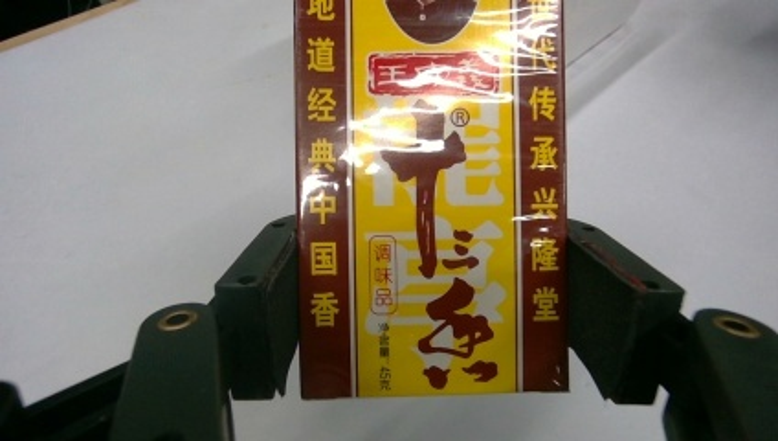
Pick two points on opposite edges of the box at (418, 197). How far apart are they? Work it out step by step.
Real size ≈ 5.7 cm
Edges: (297, 199), (563, 196)
Size in pixels = √((563 - 297)² + (199 - 196)²) = 266 px
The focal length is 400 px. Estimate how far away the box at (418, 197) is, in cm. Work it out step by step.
Distance from the camera = focal length · real size / size in pixels = 400 · 5.7 / 266 = 8.6 cm
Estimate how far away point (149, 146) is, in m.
0.25
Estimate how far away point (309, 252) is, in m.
0.09
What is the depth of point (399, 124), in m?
0.09
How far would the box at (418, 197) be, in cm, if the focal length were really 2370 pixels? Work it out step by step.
Distance from the camera = focal length · real size / size in pixels = 2370 · 5.7 / 266 = 50.8 cm
